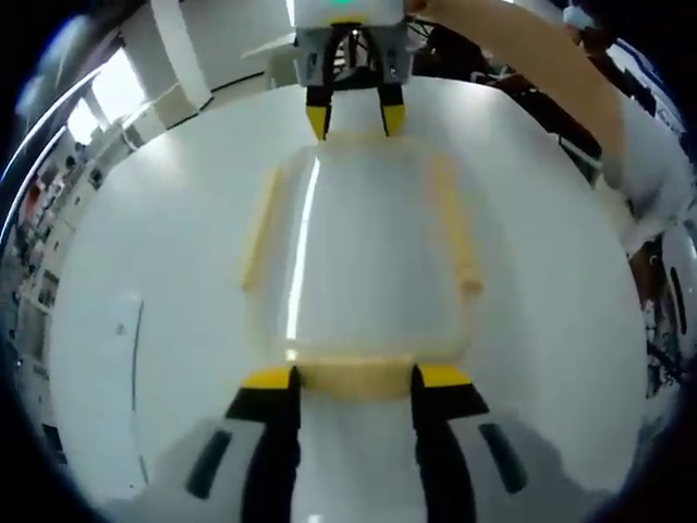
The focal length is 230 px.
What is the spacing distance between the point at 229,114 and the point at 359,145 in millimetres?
302

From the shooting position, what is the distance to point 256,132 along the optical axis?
26.0 cm

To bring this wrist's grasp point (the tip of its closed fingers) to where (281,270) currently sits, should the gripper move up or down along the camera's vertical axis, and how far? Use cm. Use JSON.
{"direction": "up", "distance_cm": 4.4}

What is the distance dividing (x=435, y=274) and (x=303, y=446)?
138 mm

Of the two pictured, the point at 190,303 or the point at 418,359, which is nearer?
the point at 418,359

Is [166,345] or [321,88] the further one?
[321,88]

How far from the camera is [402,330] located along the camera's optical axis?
5.13 inches

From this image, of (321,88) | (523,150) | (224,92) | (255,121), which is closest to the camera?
(321,88)

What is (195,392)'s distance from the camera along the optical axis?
116 millimetres

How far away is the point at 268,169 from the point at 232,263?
0.354 feet

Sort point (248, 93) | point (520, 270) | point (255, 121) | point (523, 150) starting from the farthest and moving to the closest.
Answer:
point (248, 93) > point (255, 121) > point (523, 150) > point (520, 270)

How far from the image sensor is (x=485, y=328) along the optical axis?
0.407ft

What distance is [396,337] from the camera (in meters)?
0.129

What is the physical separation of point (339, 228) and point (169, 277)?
16.5cm

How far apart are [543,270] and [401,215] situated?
0.127m

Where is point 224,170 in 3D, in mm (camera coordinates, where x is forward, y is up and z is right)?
(224, 107, -151)

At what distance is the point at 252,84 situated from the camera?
2.750 m

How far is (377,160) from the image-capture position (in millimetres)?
202

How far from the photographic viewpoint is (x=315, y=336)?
0.436ft

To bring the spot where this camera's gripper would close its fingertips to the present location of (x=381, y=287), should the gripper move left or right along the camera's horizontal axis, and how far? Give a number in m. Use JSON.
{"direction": "right", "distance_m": 0.020}

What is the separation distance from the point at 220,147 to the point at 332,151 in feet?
0.585

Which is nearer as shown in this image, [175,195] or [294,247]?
[294,247]

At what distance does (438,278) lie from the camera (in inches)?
5.65

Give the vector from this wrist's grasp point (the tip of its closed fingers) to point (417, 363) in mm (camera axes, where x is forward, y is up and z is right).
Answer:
(-4, -8, 40)

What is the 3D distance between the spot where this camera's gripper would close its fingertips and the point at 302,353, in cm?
2.9

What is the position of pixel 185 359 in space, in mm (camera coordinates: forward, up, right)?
(128, -73, -127)

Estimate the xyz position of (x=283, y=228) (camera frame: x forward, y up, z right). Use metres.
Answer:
(0.173, 0.026, -0.055)
